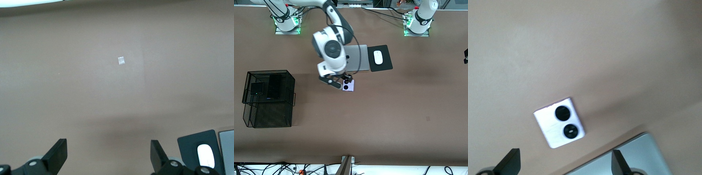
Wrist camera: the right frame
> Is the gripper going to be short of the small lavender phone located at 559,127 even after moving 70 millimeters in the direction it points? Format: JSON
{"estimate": true}
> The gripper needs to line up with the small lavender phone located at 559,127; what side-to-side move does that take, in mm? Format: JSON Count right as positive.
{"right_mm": -24}
